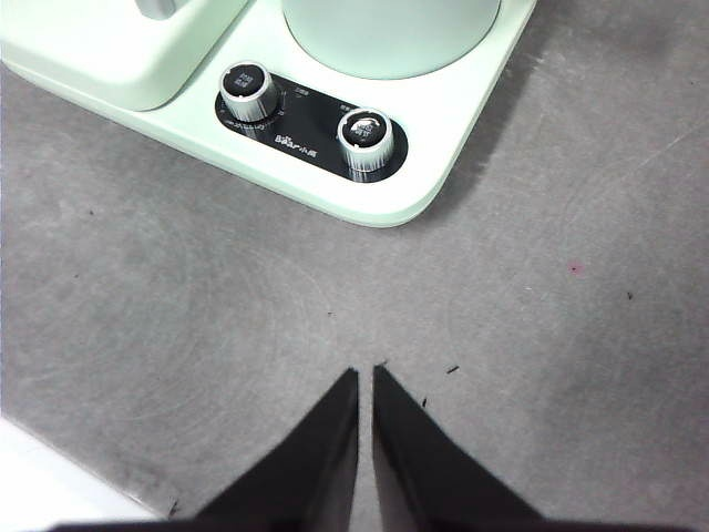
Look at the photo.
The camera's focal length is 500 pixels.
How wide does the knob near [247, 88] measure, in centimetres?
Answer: 3 centimeters
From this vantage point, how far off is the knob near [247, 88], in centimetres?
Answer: 31 centimeters
